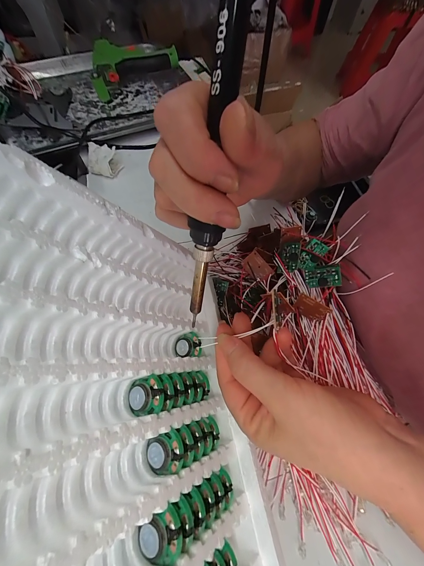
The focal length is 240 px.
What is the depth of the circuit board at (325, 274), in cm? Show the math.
Endpoints: (304, 278), (341, 275)
True size ≈ 3.2 cm
Apparent size = sqrt((341 - 304)^2 + (278 - 275)^2) = 37 px
Distance from the camera = focal length * true size / apparent size = 240 * 3.2 / 37 = 20.8 cm
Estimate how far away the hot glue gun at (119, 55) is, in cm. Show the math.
Endpoints: (94, 87), (173, 46)
True size ≈ 16.3 cm
Apparent size = sqrt((173 - 94)^2 + (87 - 46)^2) = 89 px
Distance from the camera = focal length * true size / apparent size = 240 * 16.3 / 89 = 44.0 cm
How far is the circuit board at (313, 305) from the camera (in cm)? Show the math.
Endpoints: (296, 300), (325, 317)
True size ≈ 3.0 cm
Apparent size = sqrt((325 - 296)^2 + (317 - 300)^2) = 34 px
Distance from the camera = focal length * true size / apparent size = 240 * 3.0 / 34 = 21.2 cm
